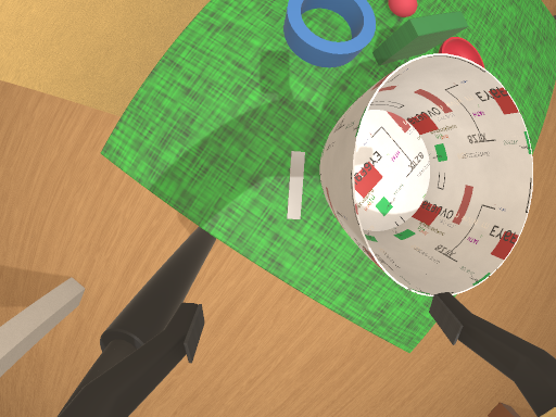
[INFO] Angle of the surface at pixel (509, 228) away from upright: 1°
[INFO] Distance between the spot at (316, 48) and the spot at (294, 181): 16 centimetres
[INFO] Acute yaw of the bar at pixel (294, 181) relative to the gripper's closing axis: 86°
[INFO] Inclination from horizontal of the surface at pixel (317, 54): 89°
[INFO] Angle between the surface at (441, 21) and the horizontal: 0°
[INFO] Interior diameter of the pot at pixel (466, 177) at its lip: 19 centimetres
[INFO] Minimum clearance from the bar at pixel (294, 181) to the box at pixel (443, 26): 16 centimetres
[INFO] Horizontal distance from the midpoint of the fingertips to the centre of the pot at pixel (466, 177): 14 centimetres
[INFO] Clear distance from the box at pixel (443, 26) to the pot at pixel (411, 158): 5 centimetres
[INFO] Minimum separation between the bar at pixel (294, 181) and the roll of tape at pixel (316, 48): 11 centimetres
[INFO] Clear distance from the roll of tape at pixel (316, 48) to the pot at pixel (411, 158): 6 centimetres
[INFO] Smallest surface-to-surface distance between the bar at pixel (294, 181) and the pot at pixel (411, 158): 2 centimetres
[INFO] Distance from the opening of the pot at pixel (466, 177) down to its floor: 17 centimetres
